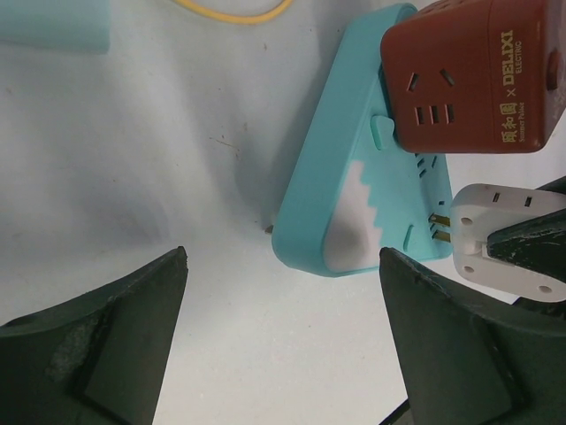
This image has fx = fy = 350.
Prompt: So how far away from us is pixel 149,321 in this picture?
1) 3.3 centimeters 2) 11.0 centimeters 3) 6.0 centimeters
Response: 2

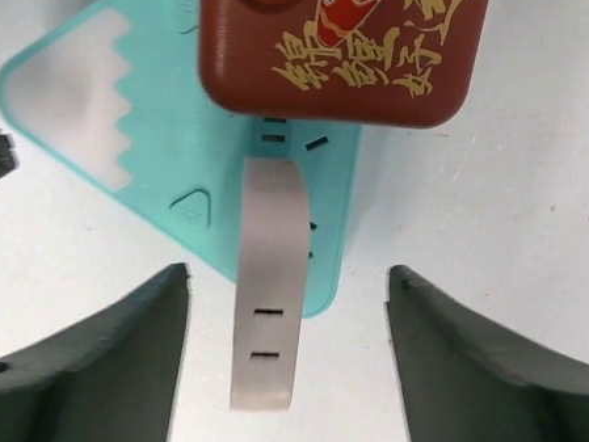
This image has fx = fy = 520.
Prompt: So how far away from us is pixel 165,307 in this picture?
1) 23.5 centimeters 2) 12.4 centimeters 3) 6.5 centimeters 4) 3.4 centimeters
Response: 2

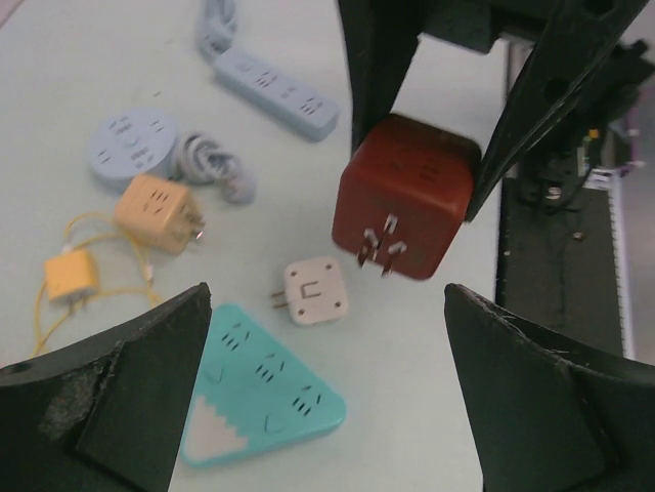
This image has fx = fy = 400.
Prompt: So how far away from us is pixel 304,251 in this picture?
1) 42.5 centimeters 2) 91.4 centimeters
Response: 1

